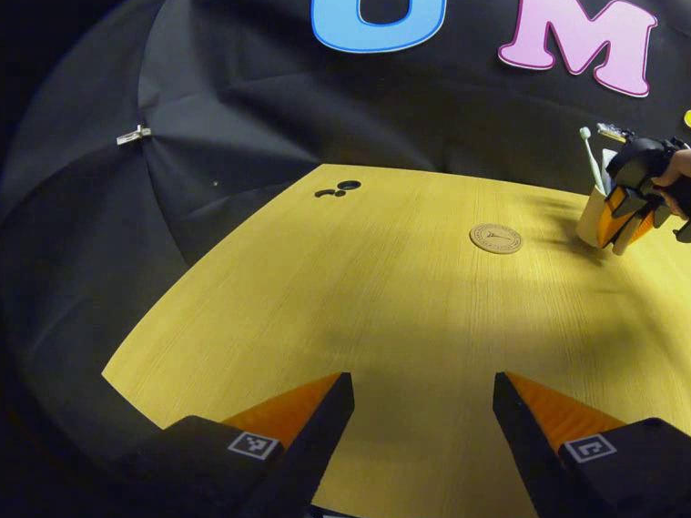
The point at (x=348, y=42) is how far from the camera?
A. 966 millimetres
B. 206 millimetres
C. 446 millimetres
C.
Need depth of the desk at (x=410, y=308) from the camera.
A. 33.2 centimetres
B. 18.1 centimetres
A.
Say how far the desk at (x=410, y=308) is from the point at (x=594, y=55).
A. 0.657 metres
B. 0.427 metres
A.
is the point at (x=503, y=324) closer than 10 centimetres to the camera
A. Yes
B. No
B.
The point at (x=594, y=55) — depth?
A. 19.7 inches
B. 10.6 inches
B.
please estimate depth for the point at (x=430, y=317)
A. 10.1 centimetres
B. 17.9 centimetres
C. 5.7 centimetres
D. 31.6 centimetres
D.
